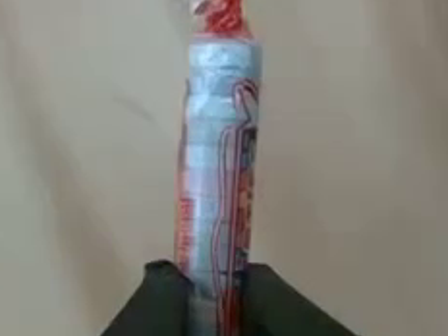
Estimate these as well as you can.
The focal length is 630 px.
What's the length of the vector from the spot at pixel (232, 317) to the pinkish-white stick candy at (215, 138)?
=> Around 2.7 centimetres.
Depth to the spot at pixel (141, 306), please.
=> Around 8.6 centimetres.
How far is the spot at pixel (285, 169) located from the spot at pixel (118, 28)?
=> Around 5.3 centimetres.
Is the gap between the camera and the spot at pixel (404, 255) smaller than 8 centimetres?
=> No.
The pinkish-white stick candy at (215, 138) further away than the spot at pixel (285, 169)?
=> No.
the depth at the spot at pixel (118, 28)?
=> Around 15.3 centimetres.
